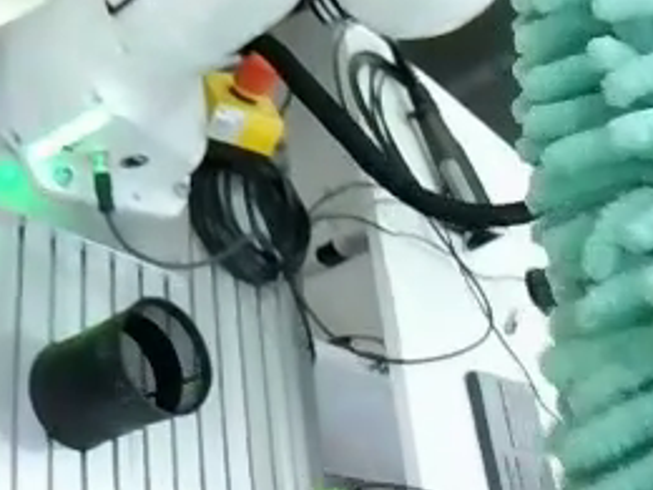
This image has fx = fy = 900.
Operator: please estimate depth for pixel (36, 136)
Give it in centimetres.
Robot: About 54.7 centimetres from the camera.
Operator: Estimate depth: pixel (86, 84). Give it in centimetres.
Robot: I'd say 53.6 centimetres.
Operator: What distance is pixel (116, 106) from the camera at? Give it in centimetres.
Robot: 55.1 centimetres from the camera.
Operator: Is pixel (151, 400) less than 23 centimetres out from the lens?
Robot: No
